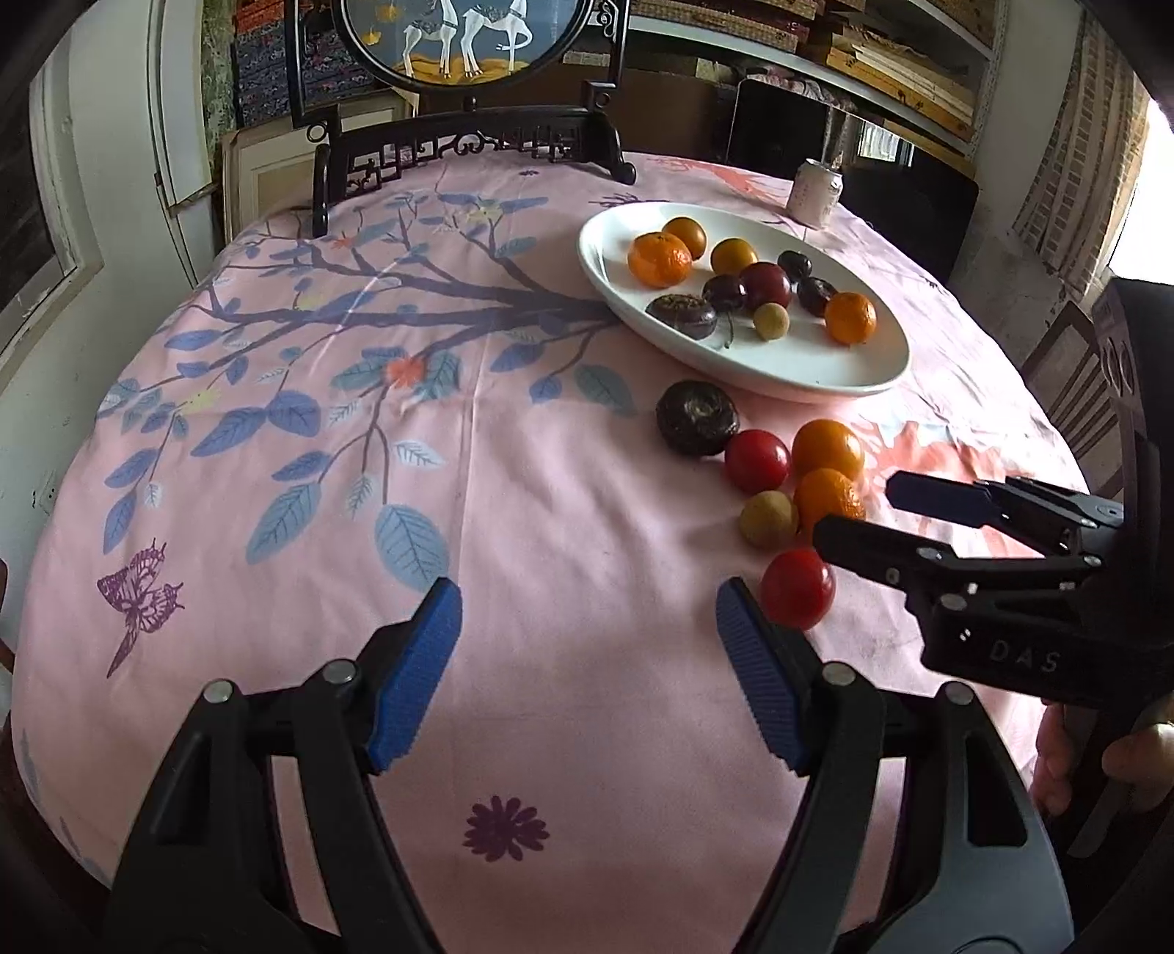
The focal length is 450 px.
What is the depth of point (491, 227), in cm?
35.3
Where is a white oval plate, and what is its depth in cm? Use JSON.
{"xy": [805, 365], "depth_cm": 26.5}
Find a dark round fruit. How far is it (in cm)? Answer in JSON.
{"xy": [695, 412], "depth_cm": 20.8}
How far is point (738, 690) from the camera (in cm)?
14.5
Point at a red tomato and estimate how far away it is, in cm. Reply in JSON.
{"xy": [797, 591], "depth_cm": 15.1}
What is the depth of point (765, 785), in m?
0.120
